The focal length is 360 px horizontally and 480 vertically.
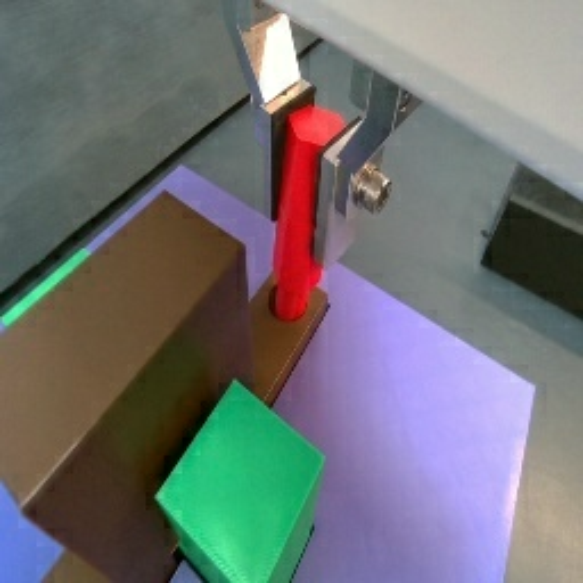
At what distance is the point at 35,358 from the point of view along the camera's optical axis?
73 mm

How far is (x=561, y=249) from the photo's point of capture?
241 millimetres

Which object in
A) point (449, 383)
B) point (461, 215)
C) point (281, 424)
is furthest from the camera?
point (461, 215)

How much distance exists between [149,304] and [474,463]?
0.137 meters

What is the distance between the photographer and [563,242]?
239 millimetres

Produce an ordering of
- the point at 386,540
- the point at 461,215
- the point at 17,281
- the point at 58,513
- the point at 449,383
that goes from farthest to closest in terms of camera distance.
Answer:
the point at 461,215 → the point at 17,281 → the point at 449,383 → the point at 386,540 → the point at 58,513

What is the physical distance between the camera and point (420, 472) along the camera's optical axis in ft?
0.473

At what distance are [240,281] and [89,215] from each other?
0.244 metres

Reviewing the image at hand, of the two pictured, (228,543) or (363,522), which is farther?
(363,522)

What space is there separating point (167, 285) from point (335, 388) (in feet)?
0.327

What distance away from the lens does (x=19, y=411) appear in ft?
0.219

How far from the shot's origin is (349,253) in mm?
285

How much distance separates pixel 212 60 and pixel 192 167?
0.101m

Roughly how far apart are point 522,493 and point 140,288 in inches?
8.46

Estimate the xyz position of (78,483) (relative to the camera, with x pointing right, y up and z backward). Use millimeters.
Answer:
(-39, -27, -67)

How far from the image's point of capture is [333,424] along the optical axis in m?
0.154

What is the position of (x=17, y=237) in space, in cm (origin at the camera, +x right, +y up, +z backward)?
(-19.3, 3.0, -25.5)

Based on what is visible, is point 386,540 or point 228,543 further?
point 386,540

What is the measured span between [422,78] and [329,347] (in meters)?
0.118

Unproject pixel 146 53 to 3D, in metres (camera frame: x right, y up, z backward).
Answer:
(-0.127, 0.167, -0.327)

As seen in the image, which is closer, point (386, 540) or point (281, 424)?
point (281, 424)

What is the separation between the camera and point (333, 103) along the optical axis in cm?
40.9

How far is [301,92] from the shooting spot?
132 millimetres
